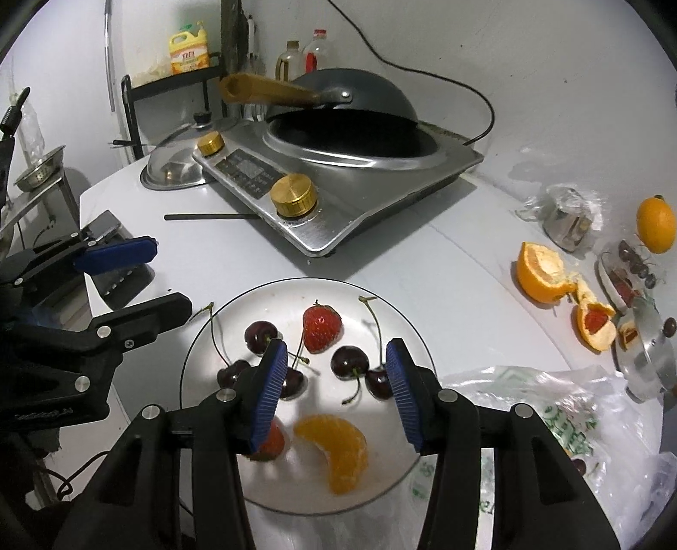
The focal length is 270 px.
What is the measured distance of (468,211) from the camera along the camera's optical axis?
39.7 centimetres

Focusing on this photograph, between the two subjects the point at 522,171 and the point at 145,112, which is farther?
the point at 145,112

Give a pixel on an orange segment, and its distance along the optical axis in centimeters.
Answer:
(340, 450), 14.0 centimeters

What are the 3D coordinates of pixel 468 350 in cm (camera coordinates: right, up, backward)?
(12.5, -7.2, -22.6)

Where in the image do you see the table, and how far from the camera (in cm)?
(237, 261), 28.5 cm

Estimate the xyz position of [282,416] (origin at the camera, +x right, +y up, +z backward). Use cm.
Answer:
(-4.0, -10.3, -17.1)

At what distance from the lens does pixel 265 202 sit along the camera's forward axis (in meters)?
0.25

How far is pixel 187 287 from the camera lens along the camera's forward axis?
0.830 feet

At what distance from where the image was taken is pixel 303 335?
8.00 inches

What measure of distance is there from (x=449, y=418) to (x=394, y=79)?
2.208 ft

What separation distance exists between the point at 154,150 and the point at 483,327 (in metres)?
0.66

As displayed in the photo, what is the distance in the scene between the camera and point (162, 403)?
167 millimetres

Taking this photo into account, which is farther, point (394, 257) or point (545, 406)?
point (394, 257)

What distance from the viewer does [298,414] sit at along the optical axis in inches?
6.80

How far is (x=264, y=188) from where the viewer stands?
0.863ft

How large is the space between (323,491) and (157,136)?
1208 millimetres

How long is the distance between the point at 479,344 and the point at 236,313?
0.23 metres

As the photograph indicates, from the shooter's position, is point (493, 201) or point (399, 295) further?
point (493, 201)

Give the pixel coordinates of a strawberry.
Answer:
(322,323)

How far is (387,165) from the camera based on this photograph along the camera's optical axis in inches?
11.21

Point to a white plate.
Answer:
(409, 338)
